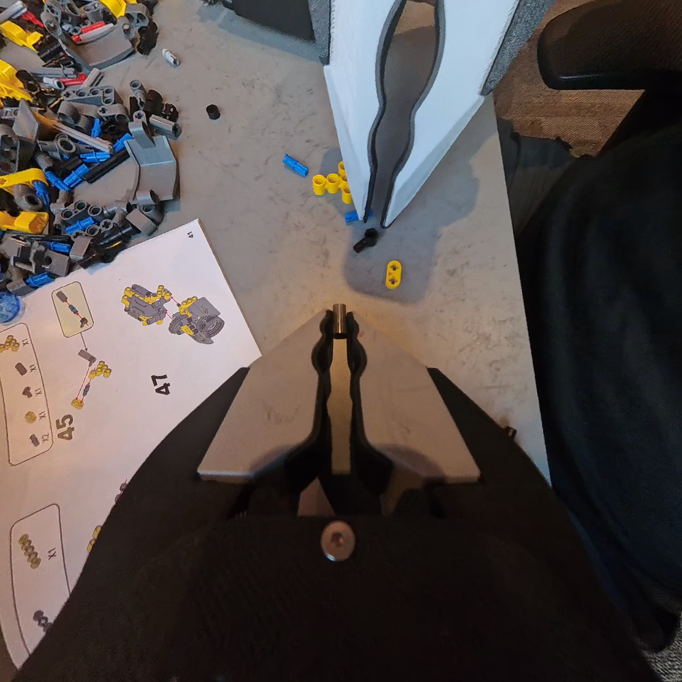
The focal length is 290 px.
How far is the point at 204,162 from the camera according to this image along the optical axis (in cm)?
17.6

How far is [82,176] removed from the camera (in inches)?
6.60

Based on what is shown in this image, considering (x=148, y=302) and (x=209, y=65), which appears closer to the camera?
(x=148, y=302)

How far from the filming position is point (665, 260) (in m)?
0.139

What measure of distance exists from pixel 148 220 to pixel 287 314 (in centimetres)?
9.4

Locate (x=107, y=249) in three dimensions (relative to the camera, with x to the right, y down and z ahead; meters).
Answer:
(-0.128, -0.050, 0.156)

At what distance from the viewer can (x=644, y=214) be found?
0.151 metres

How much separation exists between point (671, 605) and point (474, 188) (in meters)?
0.319

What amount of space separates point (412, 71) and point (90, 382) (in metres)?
0.272

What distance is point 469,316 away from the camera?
15.6 centimetres

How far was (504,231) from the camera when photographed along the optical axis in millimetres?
167

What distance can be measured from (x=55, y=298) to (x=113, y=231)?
0.047 metres

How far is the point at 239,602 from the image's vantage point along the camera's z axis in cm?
4.3

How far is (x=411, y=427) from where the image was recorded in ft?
0.246

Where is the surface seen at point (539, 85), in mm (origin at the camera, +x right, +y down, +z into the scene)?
(728, -937, 1048)

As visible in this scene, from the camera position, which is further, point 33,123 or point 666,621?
point 666,621

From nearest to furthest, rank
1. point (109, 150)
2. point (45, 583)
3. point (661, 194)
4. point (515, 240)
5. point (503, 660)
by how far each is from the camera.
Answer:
point (503, 660), point (45, 583), point (661, 194), point (109, 150), point (515, 240)
